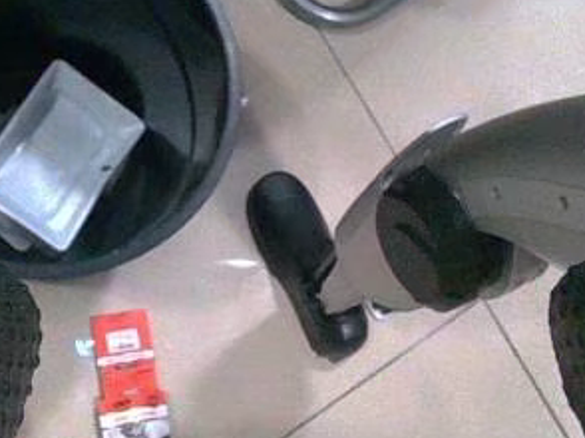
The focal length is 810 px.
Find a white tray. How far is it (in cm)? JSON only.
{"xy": [52, 154], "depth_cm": 68.5}
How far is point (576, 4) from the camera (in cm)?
86.8
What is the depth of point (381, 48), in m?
0.80
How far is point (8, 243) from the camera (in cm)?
67.5
